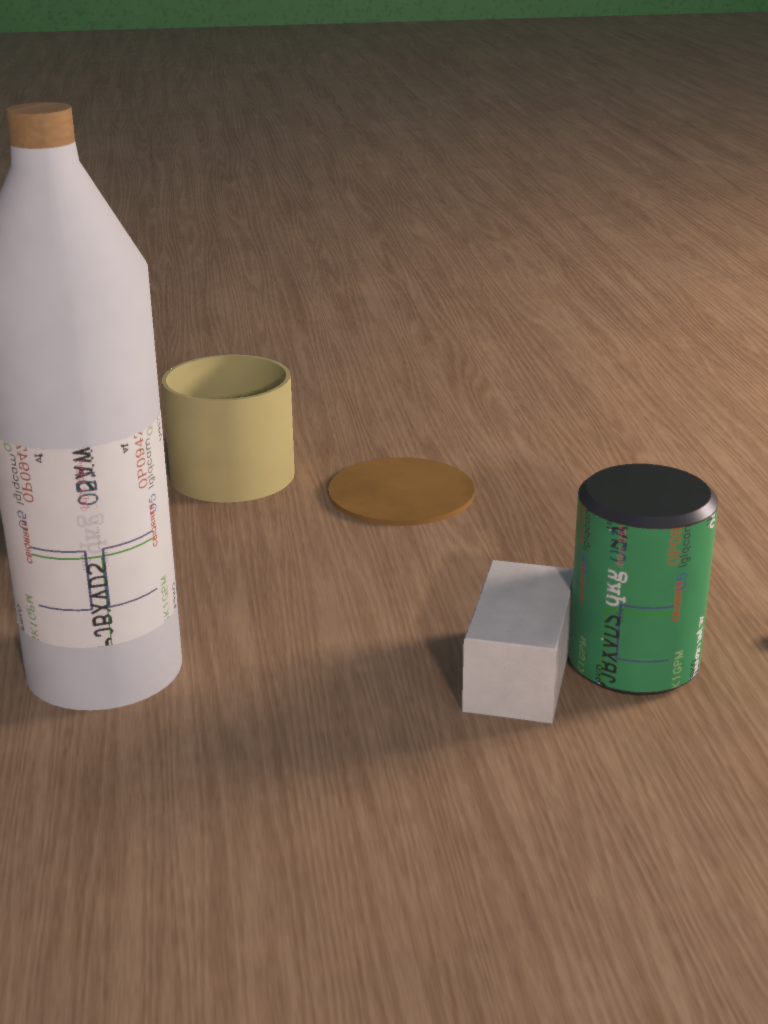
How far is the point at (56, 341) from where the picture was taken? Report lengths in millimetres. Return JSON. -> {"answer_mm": 647}
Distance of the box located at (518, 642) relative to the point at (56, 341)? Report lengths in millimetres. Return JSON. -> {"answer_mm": 278}
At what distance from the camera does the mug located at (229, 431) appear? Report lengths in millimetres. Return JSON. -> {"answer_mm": 945}
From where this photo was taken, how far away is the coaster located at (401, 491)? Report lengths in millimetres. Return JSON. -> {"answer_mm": 973}
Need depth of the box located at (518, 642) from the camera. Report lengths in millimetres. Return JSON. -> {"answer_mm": 711}
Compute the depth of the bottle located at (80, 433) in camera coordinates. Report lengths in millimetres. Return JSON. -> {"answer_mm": 670}
